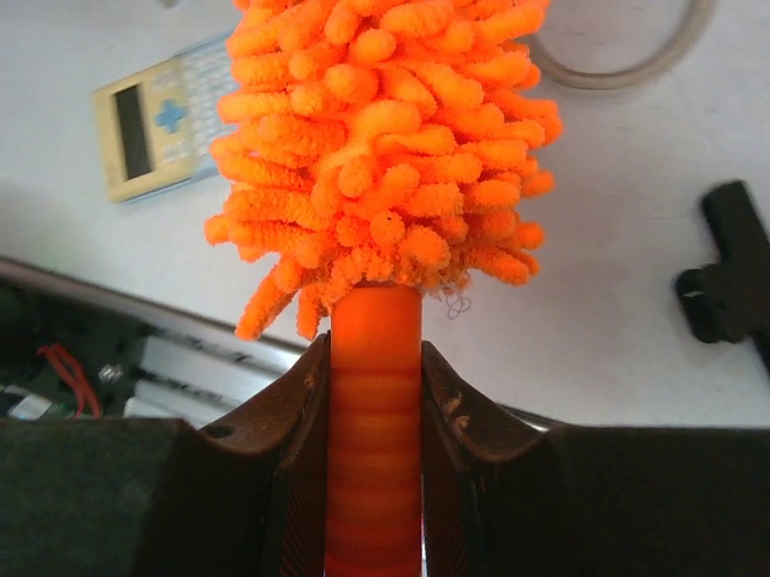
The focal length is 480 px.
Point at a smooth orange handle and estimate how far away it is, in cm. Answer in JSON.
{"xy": [375, 489], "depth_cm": 11.4}
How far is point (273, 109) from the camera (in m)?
0.119
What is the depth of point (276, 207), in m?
0.117
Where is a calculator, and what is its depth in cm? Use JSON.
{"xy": [159, 123], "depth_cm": 29.5}
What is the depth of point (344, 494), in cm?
11.5
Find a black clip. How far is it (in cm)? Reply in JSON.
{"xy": [726, 295], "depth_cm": 20.8}
